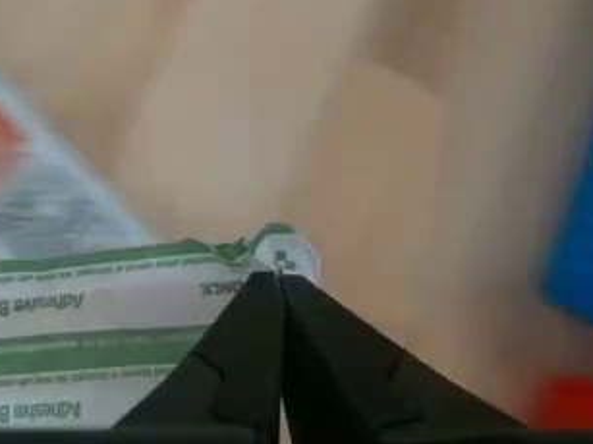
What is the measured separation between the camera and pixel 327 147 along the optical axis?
0.572 feet

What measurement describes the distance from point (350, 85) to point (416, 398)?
0.12 meters

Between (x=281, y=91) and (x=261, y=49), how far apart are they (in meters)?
0.01

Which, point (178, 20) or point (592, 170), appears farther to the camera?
point (592, 170)

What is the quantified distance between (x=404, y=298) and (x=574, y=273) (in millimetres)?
45

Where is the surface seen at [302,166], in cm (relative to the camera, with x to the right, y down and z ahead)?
(0.1, -1.5, 17.2)

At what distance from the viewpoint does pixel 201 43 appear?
6.29 inches

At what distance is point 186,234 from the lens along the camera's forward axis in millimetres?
162

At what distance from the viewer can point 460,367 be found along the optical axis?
194mm

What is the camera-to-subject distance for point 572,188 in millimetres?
204

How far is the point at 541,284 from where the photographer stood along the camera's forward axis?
20.2 cm

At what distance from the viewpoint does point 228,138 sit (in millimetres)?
164

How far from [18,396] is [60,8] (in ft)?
0.31

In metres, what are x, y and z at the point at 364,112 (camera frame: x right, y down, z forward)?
(0.018, -0.031, 0.178)

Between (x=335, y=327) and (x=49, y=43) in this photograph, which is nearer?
(x=335, y=327)

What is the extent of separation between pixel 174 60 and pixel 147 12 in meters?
0.01

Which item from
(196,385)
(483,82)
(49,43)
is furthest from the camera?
(483,82)

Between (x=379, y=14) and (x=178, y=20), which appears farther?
(x=379, y=14)

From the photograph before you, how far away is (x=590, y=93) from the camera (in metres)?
0.20

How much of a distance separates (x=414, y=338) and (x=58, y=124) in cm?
11.5

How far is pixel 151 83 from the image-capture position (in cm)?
15.6

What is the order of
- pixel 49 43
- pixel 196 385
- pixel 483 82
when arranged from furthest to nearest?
pixel 483 82
pixel 49 43
pixel 196 385

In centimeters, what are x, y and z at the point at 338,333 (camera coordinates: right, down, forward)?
(0.5, 1.4, 8.4)
